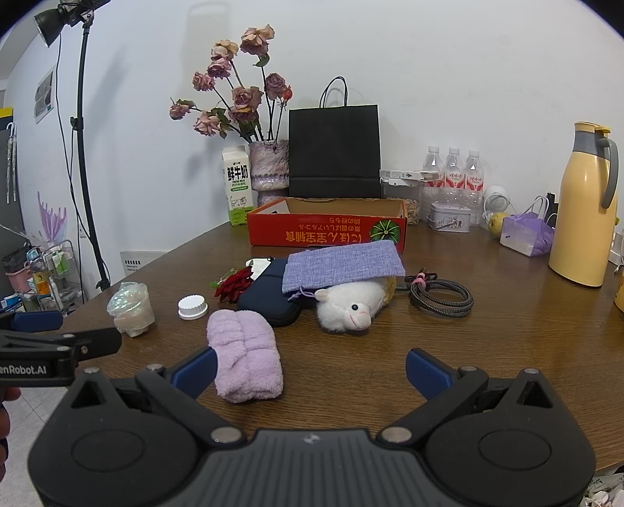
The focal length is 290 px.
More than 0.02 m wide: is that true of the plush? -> yes
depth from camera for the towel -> It's roughly 0.219 m from the lens.
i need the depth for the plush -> I'd estimate 0.297 m.
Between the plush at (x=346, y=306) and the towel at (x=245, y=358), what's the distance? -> Best guess: 0.123 m.
